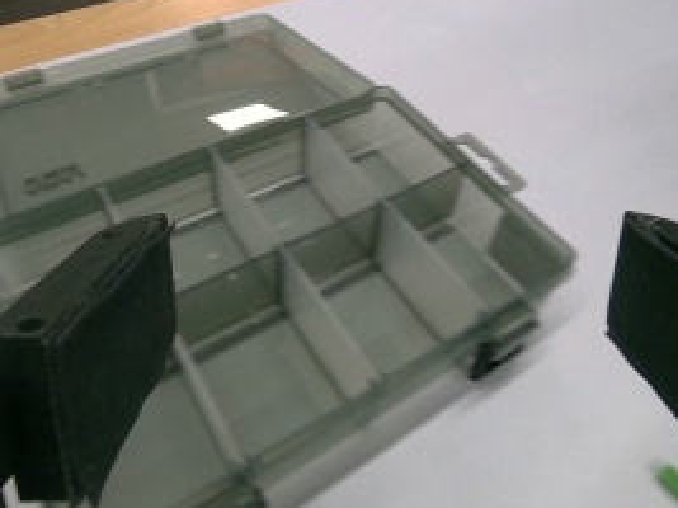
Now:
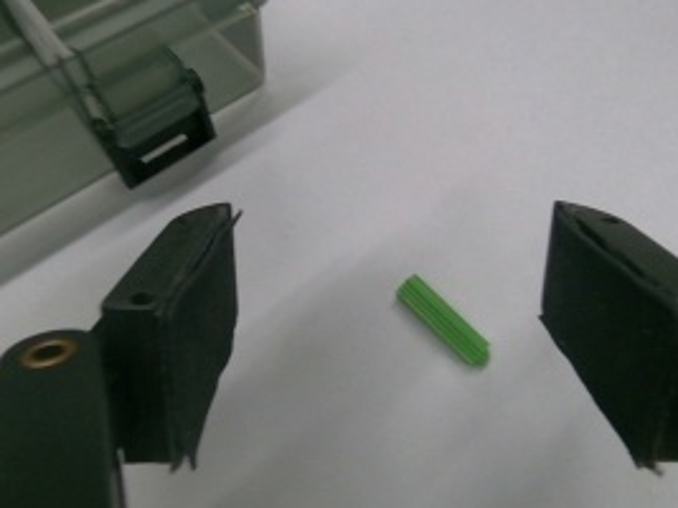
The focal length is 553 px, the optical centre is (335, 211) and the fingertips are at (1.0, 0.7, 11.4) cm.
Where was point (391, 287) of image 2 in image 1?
[653, 468]
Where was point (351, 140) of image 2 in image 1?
[602, 358]
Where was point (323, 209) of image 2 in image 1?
[595, 406]
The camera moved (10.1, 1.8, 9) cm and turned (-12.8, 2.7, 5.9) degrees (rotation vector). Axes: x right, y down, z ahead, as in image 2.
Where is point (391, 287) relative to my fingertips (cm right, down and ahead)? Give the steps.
Match in image 1: (653, 468)
Lens distortion: small
Corrected for the turn = (653, 468) rotated by (12.8, -2.7, -5.9) degrees = (616, 297)
Parallax in x = 616 - 391 = 225 px
Pixels from centre = 616 - 335 = 281 px
Depth = (focal length * move right - pixels from centre * move ahead) / parallax = (553 * 10.1 - 281 * 9) / 225 = (5585.3 - 2529) / 225 = 3056.3 / 225 = 13.6 cm
Right of the camera = (x - centre x) * depth / focal length = (391 - 335) * 13.6 / 553 = 1.4 cm
Down from the camera = (y - centre y) * depth / focal length = (287 - 211) * 13.6 / 553 = 1.9 cm
From the fingertips = (right, down, depth) - fingertips = (1.4, 1.9, 13.6) - (1.0, 0.7, 11.4) = (0.4, 1.2, 2.2) cm
Between the fingers? no
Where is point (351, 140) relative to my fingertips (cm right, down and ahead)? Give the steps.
Match in image 1: (602, 358)
Lens distortion: small
Corrected for the turn = (602, 358) rotated by (12.8, -2.7, -5.9) degrees = (571, 204)
Parallax in x = 571 - 351 = 220 px
Pixels from centre = 571 - 335 = 236 px
Depth = (focal length * move right - pixels from centre * move ahead) / parallax = (553 * 10.1 - 236 * 9) / 220 = (5585.3 - 2124) / 220 = 3461.3 / 220 = 15.7 cm
Right of the camera = (x - centre x) * depth / focal length = (351 - 335) * 15.7 / 553 = 0.5 cm
Down from the camera = (y - centre y) * depth / focal length = (140 - 211) * 15.7 / 553 = -2.0 cm
From the fingertips = (right, down, depth) - fingertips = (0.5, -2.0, 15.7) - (1.0, 0.7, 11.4) = (-0.5, -2.7, 4.3) cm
Between the fingers? no
